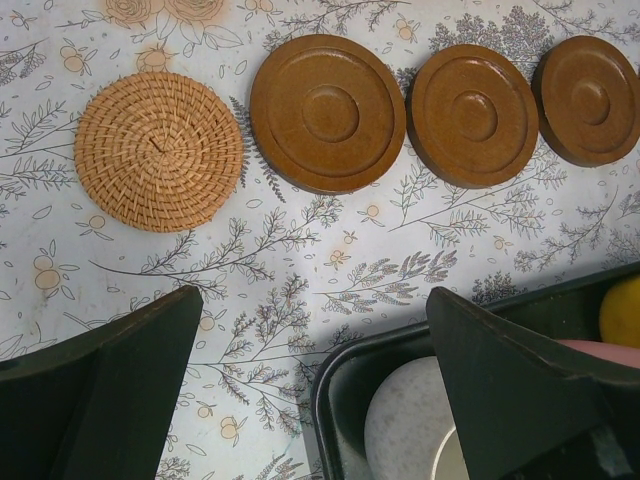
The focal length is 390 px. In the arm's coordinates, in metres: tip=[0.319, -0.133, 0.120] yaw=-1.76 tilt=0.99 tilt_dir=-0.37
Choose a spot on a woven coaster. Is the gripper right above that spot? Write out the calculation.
Woven coaster: pixel (157, 149)
Going straight down, the gripper lands at: (271, 288)
Error right in the picture ≈ -0.072 m
Error up in the picture ≈ 0.085 m
Picture right, in the arm's axes = (cos(yaw), sin(yaw)) = (cos(-1.76), sin(-1.76)) = (-0.188, -0.982)
Picture up, in the arm's axes = (-sin(yaw), cos(yaw)) = (0.982, -0.188)
Move = error right * picture right + error up * picture up = -0.072 * (-0.188, -0.982) + 0.085 * (0.982, -0.188) = (0.097, 0.055) m
Target = tip + move = (0.319, -0.133) + (0.097, 0.055) = (0.416, -0.078) m
Distance to move = sqrt(0.097^2 + 0.055^2) = 0.112 m
Lined up (within 0.02 m)? 0.112 >= 0.02, so no
